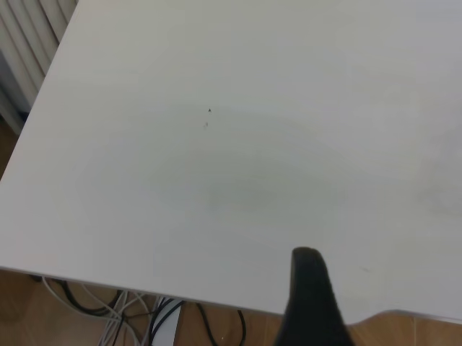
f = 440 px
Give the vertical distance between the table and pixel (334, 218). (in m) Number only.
0.000

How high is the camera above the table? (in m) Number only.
0.483

